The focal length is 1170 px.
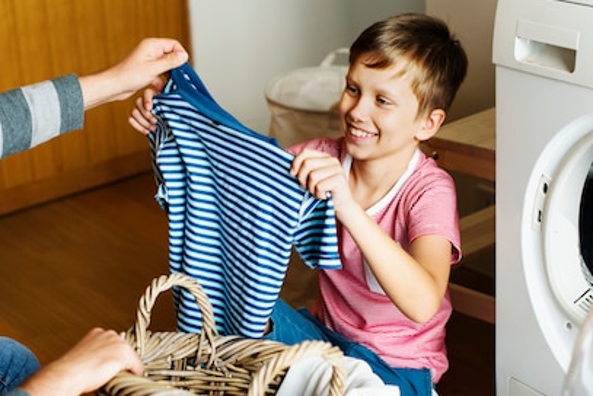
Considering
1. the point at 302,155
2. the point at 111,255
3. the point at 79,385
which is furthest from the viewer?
the point at 111,255

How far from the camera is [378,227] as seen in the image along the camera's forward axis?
1659mm

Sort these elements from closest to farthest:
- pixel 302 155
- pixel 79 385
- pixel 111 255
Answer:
pixel 79 385 → pixel 302 155 → pixel 111 255

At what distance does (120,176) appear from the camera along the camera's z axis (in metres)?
3.40

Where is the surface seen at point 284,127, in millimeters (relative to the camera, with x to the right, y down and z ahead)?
(-26, -156, 2600)

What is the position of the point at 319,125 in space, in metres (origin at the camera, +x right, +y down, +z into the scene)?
(0.05, -0.16, 2.55)

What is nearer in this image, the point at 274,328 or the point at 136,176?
the point at 274,328

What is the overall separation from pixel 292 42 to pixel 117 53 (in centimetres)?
53

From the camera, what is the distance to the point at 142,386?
1.41 m

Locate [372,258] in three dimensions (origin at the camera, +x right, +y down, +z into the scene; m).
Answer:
(0.11, 0.09, 1.66)

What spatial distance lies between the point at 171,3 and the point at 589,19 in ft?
6.23

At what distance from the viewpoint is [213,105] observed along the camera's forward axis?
1.69 meters

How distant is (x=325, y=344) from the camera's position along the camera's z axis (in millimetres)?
1444

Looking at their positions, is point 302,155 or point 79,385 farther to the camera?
point 302,155

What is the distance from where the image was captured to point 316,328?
6.38ft

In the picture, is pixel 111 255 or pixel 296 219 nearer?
pixel 296 219

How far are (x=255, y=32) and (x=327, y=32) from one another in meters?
0.22

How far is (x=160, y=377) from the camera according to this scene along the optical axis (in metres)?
1.60

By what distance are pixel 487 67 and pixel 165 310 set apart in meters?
0.90

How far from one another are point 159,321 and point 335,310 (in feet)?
2.33

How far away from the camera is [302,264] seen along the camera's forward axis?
268cm

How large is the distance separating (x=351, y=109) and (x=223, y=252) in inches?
12.0

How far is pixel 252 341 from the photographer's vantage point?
163cm
